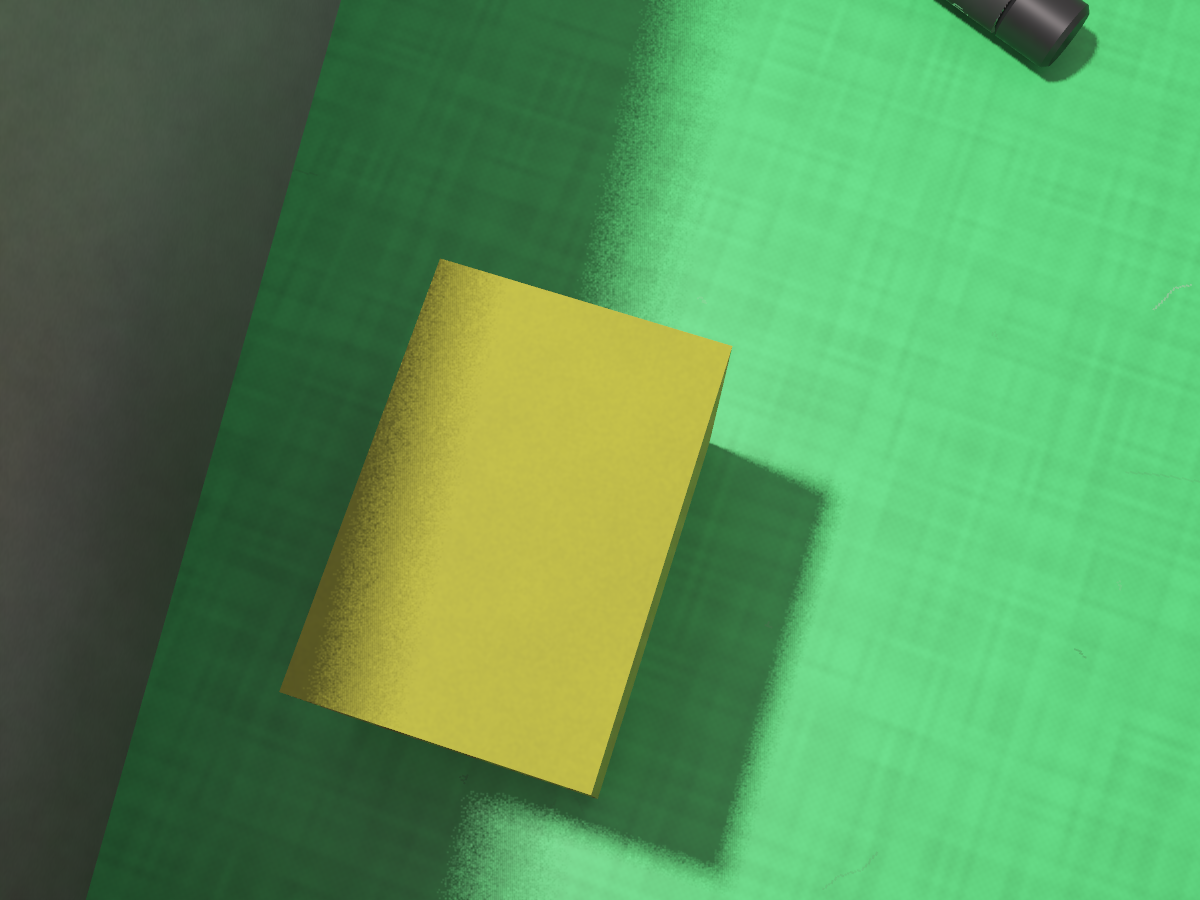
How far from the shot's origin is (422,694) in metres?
0.185

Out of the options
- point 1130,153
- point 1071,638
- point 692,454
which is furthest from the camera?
point 1130,153

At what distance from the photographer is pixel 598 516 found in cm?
19.0

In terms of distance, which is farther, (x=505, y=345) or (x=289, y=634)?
(x=289, y=634)

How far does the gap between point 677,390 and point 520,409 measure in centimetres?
2.1

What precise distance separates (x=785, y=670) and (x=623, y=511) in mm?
61

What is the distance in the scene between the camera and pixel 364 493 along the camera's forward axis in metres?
0.191

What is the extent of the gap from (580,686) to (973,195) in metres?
0.125

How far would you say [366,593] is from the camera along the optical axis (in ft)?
0.617

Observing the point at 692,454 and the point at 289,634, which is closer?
the point at 692,454

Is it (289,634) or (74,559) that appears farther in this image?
(289,634)

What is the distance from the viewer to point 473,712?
0.184 metres

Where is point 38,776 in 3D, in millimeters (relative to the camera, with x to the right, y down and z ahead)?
(-79, 46, 202)

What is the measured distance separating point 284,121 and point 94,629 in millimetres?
94

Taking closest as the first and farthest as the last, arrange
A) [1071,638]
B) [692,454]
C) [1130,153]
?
[692,454], [1071,638], [1130,153]

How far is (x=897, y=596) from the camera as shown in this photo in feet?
0.787

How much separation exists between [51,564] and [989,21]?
0.182 metres

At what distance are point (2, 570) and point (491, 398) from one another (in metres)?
0.065

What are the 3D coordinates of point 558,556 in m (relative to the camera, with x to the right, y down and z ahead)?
(-0.005, 0.014, 0.189)

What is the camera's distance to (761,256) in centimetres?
25.5

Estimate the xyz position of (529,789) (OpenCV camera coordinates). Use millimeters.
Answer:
(-11, 55, 233)

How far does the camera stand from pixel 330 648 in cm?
18.6

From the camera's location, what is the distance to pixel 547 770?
0.182 metres
